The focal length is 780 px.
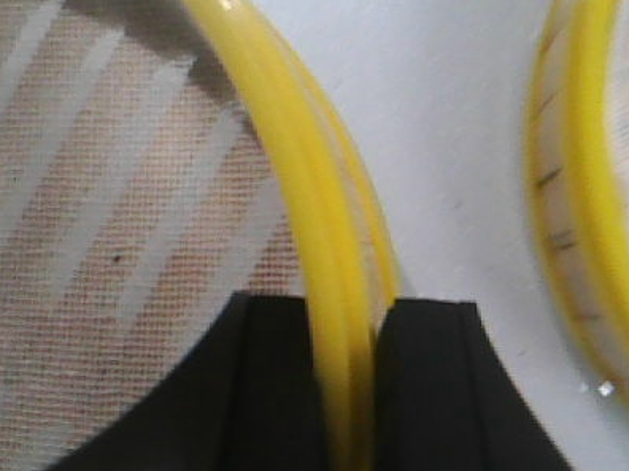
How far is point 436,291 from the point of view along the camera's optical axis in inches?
9.05

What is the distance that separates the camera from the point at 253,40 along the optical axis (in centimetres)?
10.9

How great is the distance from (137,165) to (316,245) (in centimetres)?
7.3

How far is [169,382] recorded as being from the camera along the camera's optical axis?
0.09 metres

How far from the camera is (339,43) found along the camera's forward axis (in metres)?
0.24

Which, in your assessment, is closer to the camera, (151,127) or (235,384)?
(235,384)

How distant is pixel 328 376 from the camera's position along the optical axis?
0.10 metres

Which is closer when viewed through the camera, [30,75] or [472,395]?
[472,395]

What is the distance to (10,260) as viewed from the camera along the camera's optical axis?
0.551 ft

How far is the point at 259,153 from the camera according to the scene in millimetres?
157

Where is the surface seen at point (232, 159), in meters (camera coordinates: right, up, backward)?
(-0.017, 0.016, -0.159)

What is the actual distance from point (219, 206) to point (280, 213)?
13mm

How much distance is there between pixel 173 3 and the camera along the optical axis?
159mm

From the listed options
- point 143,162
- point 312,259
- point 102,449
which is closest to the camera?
point 102,449

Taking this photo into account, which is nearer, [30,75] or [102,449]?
[102,449]

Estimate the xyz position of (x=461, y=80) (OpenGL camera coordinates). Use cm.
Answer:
(4.5, 4.7, -23.3)

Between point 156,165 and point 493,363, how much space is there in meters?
0.09

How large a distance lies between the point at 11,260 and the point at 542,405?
0.482ft

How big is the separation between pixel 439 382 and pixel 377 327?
0.059 feet

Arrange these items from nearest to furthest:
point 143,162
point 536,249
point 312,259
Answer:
point 312,259
point 143,162
point 536,249

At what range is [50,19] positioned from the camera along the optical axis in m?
0.17

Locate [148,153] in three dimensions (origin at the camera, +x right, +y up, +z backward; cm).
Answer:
(-3.4, 1.7, -16.3)
